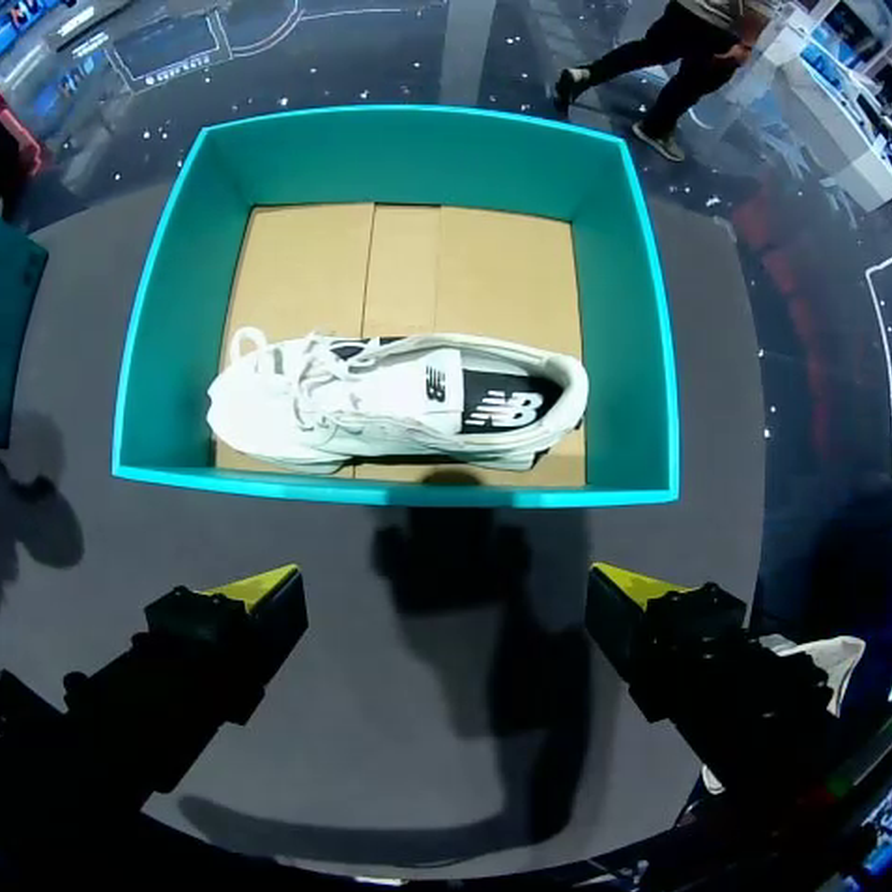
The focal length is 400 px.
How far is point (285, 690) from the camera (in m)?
0.313
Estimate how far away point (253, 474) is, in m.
0.303
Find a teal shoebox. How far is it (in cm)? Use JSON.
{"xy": [359, 154], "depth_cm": 28.7}
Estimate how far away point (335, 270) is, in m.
0.354
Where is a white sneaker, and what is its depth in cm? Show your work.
Position in the image: (315, 402)
Opposite edges: (395, 454), (399, 338)
Size in pixels = sqrt((399 - 395)^2 + (454 - 338)^2) = 116 px
Actual size ≈ 7.5 cm
Depth = focal length * actual size / size in pixels = 400 * 7.5 / 116 = 25.9 cm
